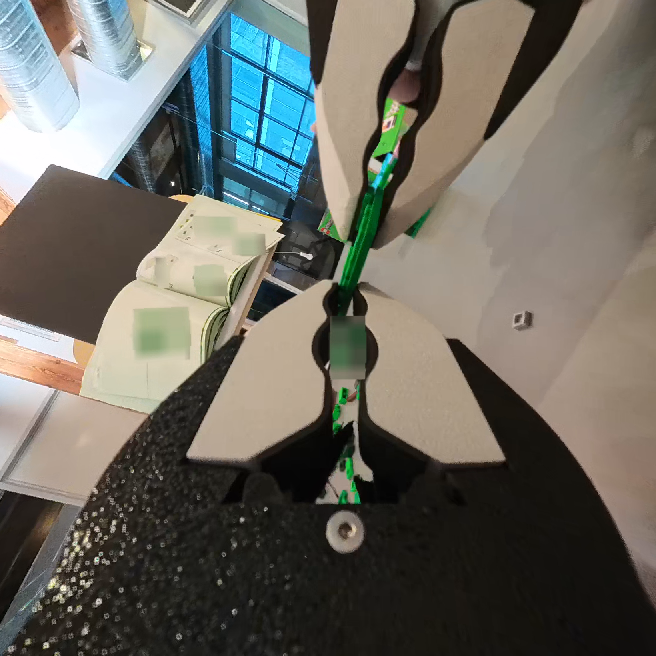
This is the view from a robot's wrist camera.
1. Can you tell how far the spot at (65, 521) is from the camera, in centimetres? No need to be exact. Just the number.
327
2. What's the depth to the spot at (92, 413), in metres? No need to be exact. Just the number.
3.38
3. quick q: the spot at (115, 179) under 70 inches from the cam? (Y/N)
N
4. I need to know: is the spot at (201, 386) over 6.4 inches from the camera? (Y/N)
N
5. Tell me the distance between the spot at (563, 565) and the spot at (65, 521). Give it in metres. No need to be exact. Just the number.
4.42
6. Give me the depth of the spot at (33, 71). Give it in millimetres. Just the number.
2111
